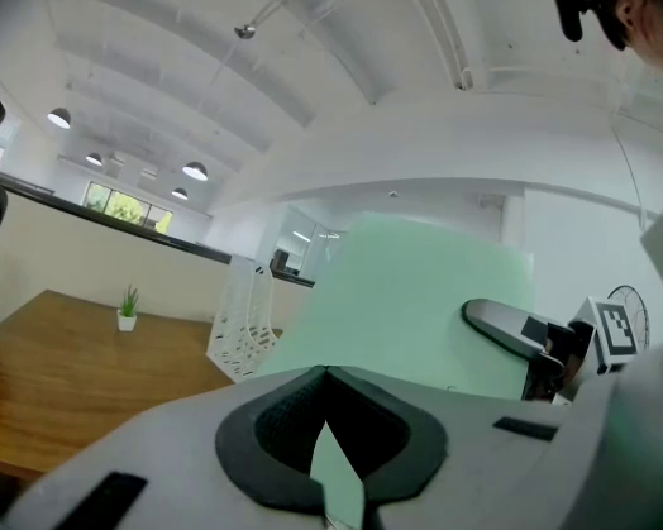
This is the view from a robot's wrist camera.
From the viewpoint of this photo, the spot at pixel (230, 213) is 466 centimeters away.
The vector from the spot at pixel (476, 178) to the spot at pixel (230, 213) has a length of 517 centimeters.
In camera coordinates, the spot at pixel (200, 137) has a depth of 342 centimeters.
